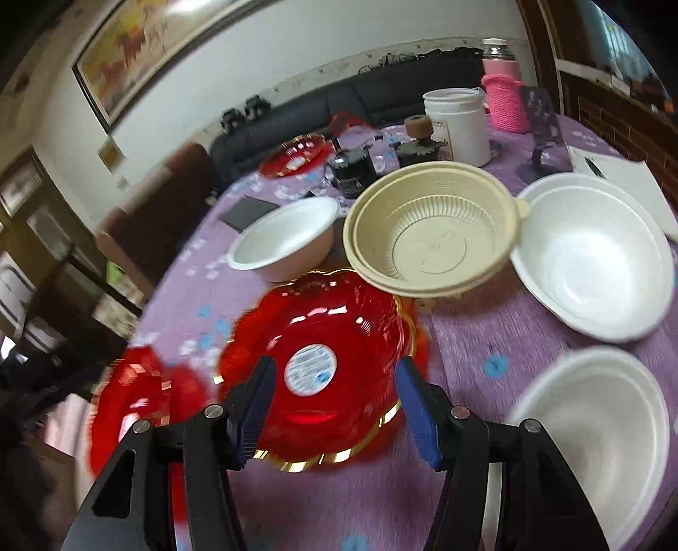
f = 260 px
Question: From the camera, how far is the surface at (343,477)? Measure in centimetres.
Answer: 13.9 cm.

Question: how far away is the surface at (372,508) from the camera in this shot
Measure in centimetres.
Answer: 11.9 cm.

Question: The surface at (236,446) is how far from the surface at (159,336)? Measure in centimetres.
Answer: 32.8 cm.

Question: Estimate how far from the lens the surface at (159,336) is. Measure in centimetres.
Answer: 30.8 cm.

Question: the depth at the surface at (357,459)? Measure in centimetres.
Answer: 14.5 cm.

Question: What distance is the surface at (402,492) from the camera at? Measure in centimetres.
Answer: 12.0 cm.

Question: Is the surface at (236,446) at less than 8.5 cm from the camera?
Answer: Yes.

Question: Range to the surface at (459,261)? Measure in centimetres.
Answer: 20.4 cm.

